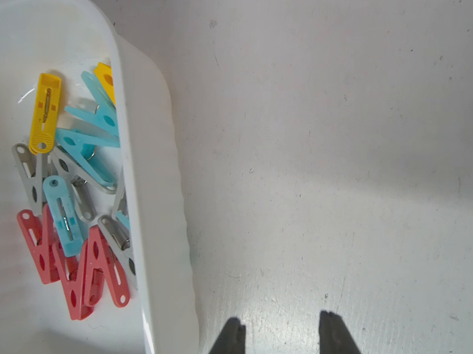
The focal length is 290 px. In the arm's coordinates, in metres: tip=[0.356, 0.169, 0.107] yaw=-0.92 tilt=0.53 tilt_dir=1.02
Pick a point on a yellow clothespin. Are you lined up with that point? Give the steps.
Yellow clothespin: at (49, 91)
Where the gripper would land: (288, 245)
Offset right in the picture ≈ -0.170 m
Offset up in the picture ≈ 0.097 m
Picture right, in the arm's axes = (cos(yaw), sin(yaw)) = (cos(-0.92), sin(-0.92)) = (0.606, -0.796)
Picture up, in the arm's axes = (-sin(yaw), cos(yaw)) = (0.796, 0.606)
Move = offset right × picture right + offset up × picture up = -0.170 × (0.606, -0.796) + 0.097 × (0.796, 0.606) = (-0.026, 0.194) m
Goal = tip + move = (0.356, 0.169) + (-0.026, 0.194) = (0.330, 0.363) m
Distance to move = √((-0.026)² + 0.194²) = 0.196 m
Lined up (within 0.02 m)? 0.196 ≥ 0.02, so no
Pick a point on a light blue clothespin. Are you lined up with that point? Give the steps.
Light blue clothespin: at (71, 234)
Where the gripper would land: (288, 245)
Offset right in the picture ≈ -0.149 m
Offset up in the picture ≈ 0.002 m
Picture right, in the arm's axes = (cos(yaw), sin(yaw)) = (cos(-0.92), sin(-0.92)) = (0.606, -0.796)
Picture up, in the arm's axes = (-sin(yaw), cos(yaw)) = (0.796, 0.606)
Move = offset right × picture right + offset up × picture up = -0.149 × (0.606, -0.796) + 0.002 × (0.796, 0.606) = (-0.089, 0.120) m
Goal = tip + move = (0.356, 0.169) + (-0.089, 0.120) = (0.267, 0.289) m
Distance to move = √((-0.089)² + 0.120²) = 0.149 m
Lined up (within 0.02 m)? 0.149 ≥ 0.02, so no
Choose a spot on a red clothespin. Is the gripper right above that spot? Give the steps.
Red clothespin: at (103, 265)
Where the gripper would land: (288, 245)
Offset right in the picture ≈ -0.123 m
Offset up in the picture ≈ -0.016 m
Picture right, in the arm's axes = (cos(yaw), sin(yaw)) = (cos(-0.92), sin(-0.92)) = (0.606, -0.796)
Picture up, in the arm's axes = (-sin(yaw), cos(yaw)) = (0.796, 0.606)
Move = offset right × picture right + offset up × picture up = -0.123 × (0.606, -0.796) + (-0.016) × (0.796, 0.606) = (-0.087, 0.088) m
Goal = tip + move = (0.356, 0.169) + (-0.087, 0.088) = (0.269, 0.257) m
Distance to move = √((-0.087)² + 0.088²) = 0.124 m
Lined up (within 0.02 m)? 0.124 ≥ 0.02, so no
